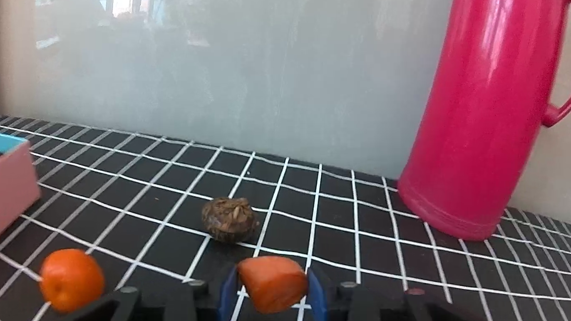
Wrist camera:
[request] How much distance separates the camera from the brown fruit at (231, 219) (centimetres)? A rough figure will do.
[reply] 22
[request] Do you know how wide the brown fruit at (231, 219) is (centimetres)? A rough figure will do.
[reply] 4
